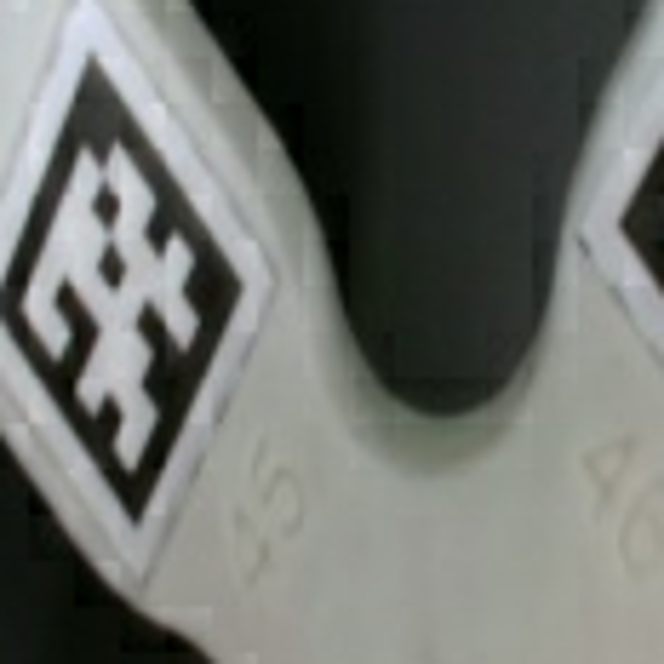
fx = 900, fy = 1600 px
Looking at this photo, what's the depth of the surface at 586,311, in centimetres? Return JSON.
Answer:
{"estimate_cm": 8.2}
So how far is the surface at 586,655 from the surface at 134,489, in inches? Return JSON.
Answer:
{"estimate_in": 1.9}
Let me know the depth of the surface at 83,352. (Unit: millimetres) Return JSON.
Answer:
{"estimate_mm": 96}
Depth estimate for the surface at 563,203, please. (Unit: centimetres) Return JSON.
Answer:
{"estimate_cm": 13.2}
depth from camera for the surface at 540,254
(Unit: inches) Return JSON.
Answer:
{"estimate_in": 5.2}
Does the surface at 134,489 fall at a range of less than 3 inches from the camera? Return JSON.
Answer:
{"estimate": false}
